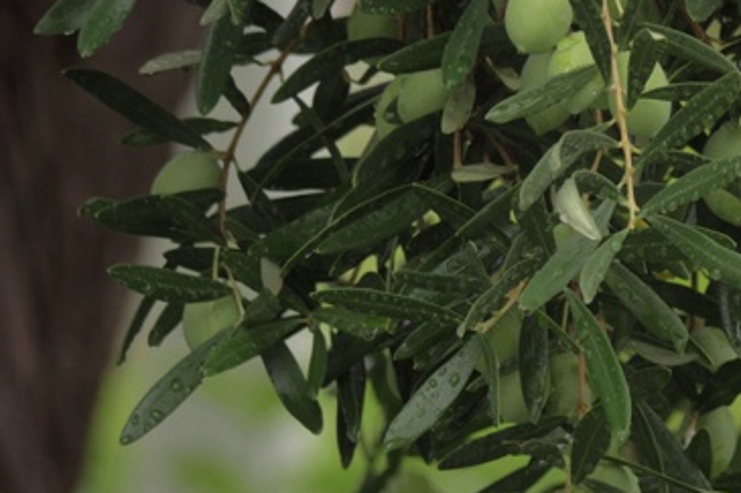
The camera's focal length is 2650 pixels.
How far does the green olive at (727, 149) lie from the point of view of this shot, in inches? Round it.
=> 30 inches
